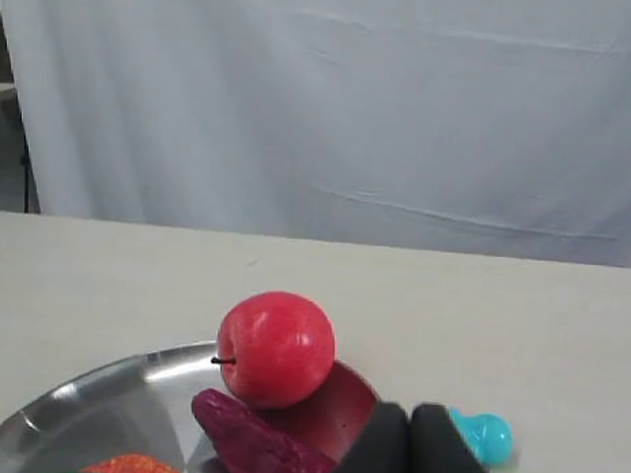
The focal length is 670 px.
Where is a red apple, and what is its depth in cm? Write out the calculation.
Location: (275, 355)
Opposite edges: (218, 350), (333, 350)
Span in pixels = 333 - 218 = 115 px
Actual span ≈ 7.9 cm
Distance from the camera = focal length * actual span / span in pixels = 670 * 7.9 / 115 = 46.0 cm
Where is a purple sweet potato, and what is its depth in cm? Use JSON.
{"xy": [275, 468], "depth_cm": 38.1}
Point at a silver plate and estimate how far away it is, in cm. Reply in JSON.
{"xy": [127, 407], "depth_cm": 47.4}
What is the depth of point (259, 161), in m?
1.069
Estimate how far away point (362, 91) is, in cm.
100.7
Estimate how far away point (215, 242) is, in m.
0.764
